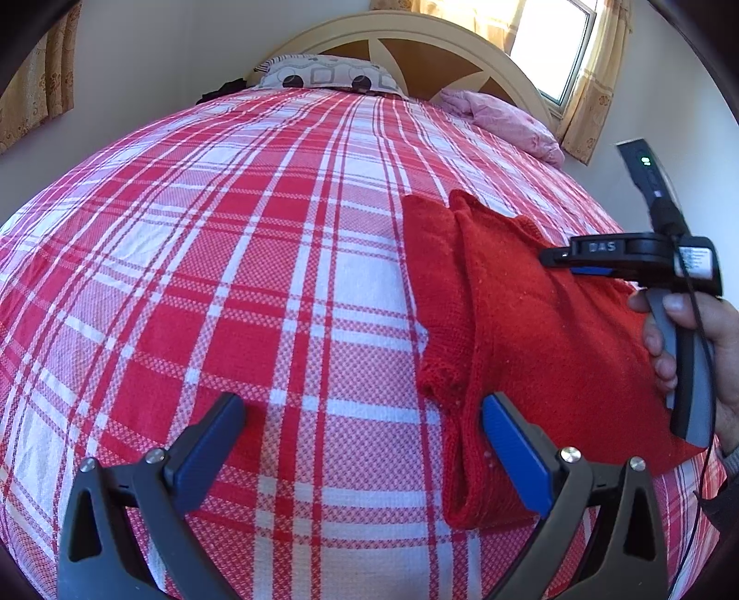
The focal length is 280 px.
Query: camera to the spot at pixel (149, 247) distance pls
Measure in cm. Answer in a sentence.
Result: The depth of the spot at pixel (149, 247) is 14.9 cm.
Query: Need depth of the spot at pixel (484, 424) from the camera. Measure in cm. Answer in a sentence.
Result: The spot at pixel (484, 424) appears at a camera distance of 10.4 cm.
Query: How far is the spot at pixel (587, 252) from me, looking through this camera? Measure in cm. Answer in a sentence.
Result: The z-distance from the camera to the spot at pixel (587, 252) is 16.1 cm.
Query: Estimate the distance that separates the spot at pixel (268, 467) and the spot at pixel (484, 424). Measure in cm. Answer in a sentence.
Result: The straight-line distance between the spot at pixel (268, 467) and the spot at pixel (484, 424) is 8.8 cm.
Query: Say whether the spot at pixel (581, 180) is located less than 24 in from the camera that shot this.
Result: no
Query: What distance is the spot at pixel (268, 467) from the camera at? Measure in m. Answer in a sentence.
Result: The camera is separated from the spot at pixel (268, 467) by 0.091 m.
